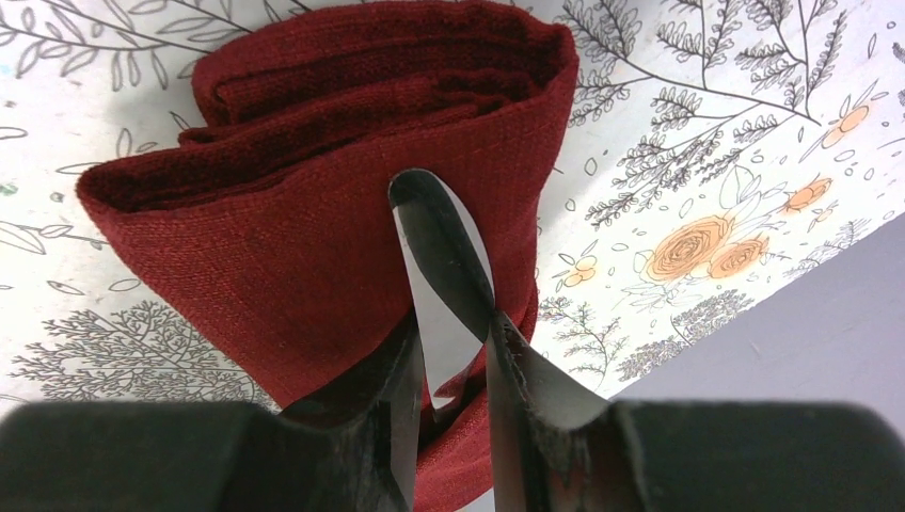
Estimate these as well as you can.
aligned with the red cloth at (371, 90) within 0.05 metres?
No
